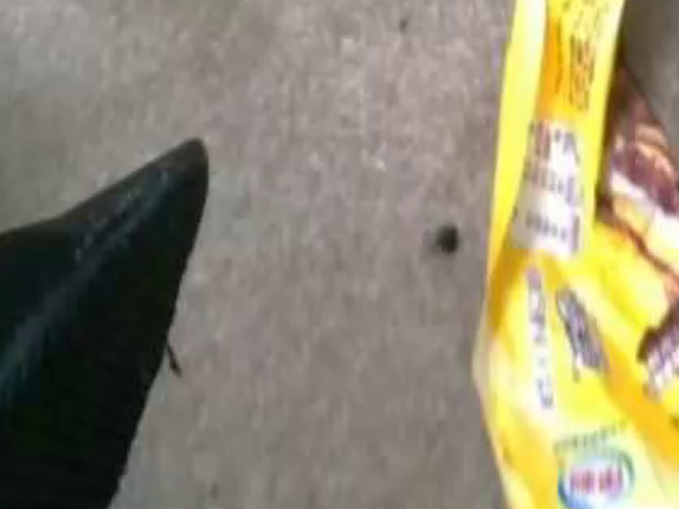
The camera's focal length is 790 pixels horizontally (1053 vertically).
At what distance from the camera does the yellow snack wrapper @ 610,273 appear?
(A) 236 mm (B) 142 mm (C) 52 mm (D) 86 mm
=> A
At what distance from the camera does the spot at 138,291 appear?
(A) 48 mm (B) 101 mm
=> B
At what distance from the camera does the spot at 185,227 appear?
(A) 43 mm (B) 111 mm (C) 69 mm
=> B
